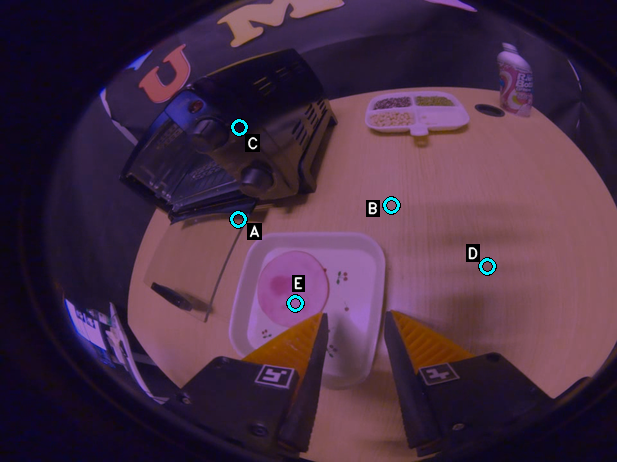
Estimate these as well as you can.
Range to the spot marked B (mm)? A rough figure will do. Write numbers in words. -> One hundred eighty-one millimetres.
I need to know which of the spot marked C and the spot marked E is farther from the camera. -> The spot marked E.
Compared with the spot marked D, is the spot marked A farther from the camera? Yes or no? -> Yes.
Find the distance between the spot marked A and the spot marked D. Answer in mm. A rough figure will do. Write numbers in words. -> Two hundred ninety-nine millimetres.
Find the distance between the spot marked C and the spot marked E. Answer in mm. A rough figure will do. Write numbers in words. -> One hundred seventy-seven millimetres.
